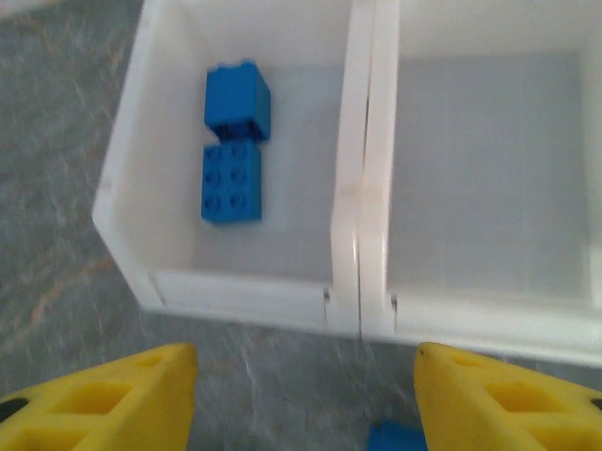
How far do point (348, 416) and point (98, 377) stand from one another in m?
0.157

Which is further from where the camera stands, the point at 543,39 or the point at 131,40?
the point at 131,40

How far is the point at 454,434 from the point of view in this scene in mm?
71

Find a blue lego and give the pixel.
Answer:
(395, 439)

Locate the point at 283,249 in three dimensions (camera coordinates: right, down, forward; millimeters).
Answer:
(-13, 16, 223)

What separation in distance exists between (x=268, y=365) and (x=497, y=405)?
0.166 metres

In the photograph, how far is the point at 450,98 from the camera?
0.723 ft

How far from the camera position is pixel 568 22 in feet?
0.629

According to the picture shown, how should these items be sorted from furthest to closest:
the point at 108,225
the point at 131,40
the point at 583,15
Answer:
the point at 131,40
the point at 583,15
the point at 108,225

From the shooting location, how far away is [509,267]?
0.193 m

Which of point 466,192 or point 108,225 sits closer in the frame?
point 108,225

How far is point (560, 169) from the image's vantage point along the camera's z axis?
19.8 cm

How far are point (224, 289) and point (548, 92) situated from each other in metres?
0.211

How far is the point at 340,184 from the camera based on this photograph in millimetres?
143

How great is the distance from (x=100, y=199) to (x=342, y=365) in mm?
149

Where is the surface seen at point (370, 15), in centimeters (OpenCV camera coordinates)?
(2.8, -8.9, 15.8)

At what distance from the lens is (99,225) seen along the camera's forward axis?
169mm

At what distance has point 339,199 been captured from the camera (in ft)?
0.464
